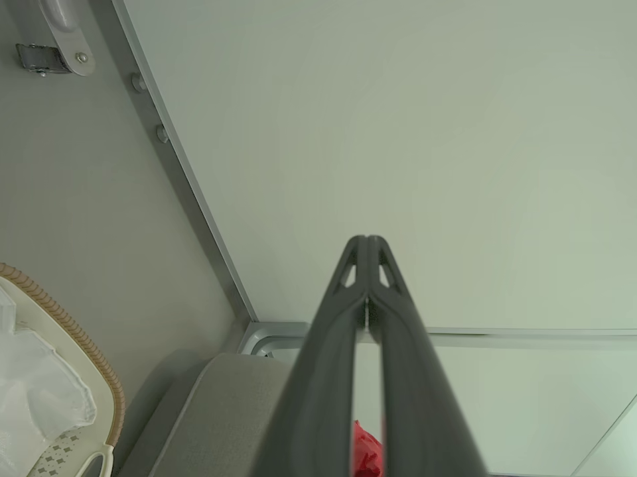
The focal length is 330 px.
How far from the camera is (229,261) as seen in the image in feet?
2.677

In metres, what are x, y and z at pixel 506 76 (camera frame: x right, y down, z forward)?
(0.285, -0.247, 0.443)

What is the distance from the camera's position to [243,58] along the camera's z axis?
0.527m

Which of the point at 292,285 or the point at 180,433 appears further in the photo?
the point at 292,285

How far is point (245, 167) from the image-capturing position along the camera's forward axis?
2.136ft

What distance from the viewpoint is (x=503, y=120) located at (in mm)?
481

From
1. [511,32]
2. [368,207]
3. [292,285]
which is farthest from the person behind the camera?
[292,285]

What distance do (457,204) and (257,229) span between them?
1.410 feet

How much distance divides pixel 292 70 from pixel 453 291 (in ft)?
1.901

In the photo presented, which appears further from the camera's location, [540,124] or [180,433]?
[180,433]

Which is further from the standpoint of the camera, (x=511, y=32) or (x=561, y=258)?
(x=561, y=258)

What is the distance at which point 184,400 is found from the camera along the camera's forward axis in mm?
671

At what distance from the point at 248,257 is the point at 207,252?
5.11 inches

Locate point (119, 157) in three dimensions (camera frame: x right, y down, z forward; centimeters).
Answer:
(-35.8, -14.8, 61.2)

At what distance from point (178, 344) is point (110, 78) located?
0.545 m

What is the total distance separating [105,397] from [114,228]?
29.0 centimetres

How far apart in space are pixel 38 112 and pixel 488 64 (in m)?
0.658

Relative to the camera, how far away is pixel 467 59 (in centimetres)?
44.5

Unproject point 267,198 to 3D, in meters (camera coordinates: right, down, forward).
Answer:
(-0.104, -0.085, 0.685)

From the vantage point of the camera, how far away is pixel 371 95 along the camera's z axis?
51.6 centimetres

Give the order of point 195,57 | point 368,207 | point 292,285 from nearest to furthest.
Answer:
1. point 195,57
2. point 368,207
3. point 292,285

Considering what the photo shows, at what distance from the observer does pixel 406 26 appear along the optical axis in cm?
44.4

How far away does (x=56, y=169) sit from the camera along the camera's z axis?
1.661 ft
